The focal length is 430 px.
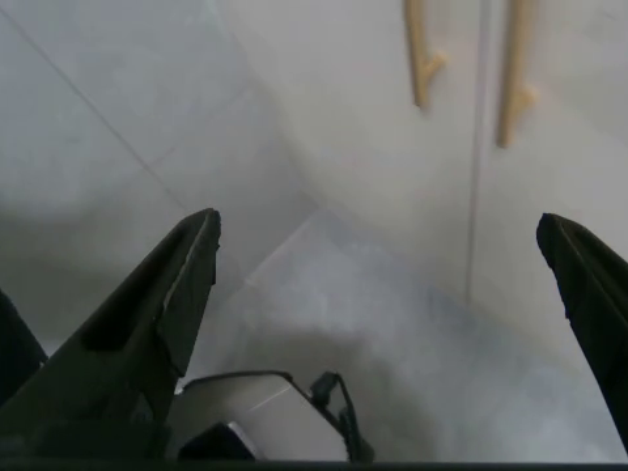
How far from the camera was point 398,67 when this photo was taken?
37.1 centimetres

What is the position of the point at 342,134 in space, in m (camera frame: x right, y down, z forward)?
(0.039, -0.134, 0.567)

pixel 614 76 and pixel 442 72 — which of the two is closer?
pixel 614 76

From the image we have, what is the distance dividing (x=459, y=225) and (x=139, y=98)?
0.46 meters

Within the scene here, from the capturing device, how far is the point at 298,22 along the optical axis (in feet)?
1.45

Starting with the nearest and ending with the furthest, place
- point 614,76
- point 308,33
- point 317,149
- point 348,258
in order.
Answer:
point 614,76
point 308,33
point 317,149
point 348,258

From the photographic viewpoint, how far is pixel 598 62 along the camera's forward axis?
0.23 m

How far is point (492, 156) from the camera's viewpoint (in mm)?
359

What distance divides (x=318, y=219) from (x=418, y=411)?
46.3cm

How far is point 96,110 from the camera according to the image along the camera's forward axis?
1.917 ft

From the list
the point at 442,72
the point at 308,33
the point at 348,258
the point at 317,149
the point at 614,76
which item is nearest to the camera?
the point at 614,76

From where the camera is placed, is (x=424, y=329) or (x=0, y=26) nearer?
(x=0, y=26)

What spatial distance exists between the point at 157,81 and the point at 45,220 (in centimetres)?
24.7

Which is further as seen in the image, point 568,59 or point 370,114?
point 370,114

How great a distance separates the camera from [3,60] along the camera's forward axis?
49.9 cm

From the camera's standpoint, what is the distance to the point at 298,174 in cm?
87.1

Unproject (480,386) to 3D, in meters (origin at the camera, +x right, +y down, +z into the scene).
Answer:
(0.296, 0.267, 0.737)

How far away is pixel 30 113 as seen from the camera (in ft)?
1.78

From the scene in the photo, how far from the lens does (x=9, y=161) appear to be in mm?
561

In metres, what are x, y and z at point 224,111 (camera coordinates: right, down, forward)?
(-0.140, -0.196, 0.697)

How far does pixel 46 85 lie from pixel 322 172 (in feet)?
1.31

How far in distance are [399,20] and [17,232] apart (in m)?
0.57

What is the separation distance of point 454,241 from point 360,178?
0.17m
